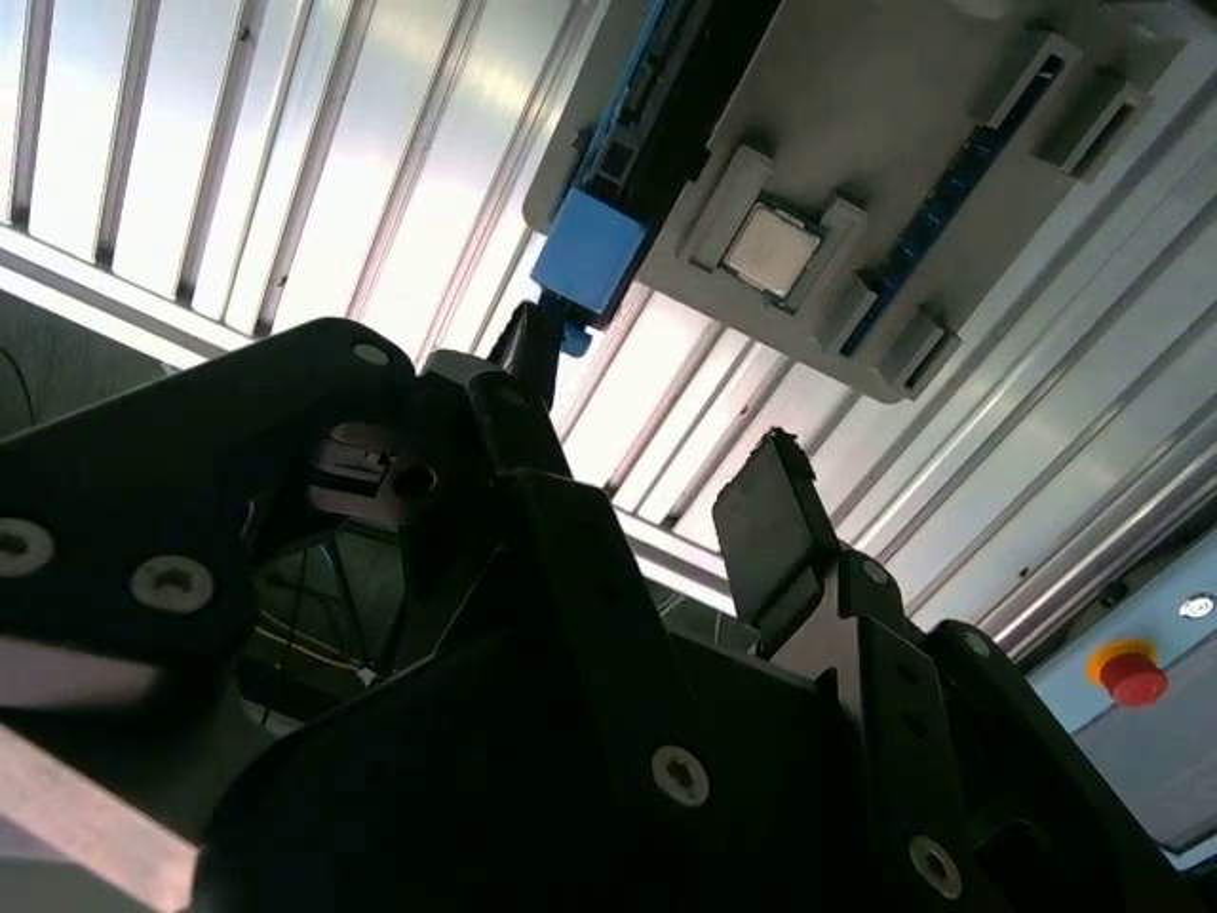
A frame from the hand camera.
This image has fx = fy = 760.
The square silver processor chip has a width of 0.032 meters.
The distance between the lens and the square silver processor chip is 0.331 meters.
